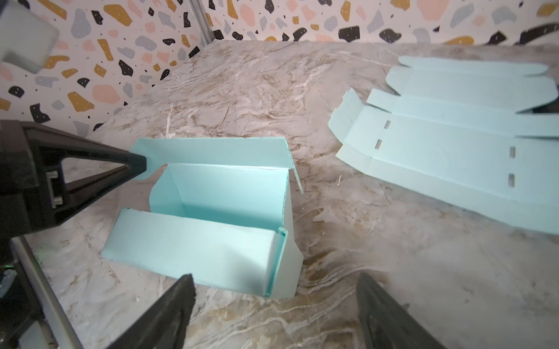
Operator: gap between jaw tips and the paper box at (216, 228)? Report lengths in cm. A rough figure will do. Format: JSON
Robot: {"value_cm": 6}
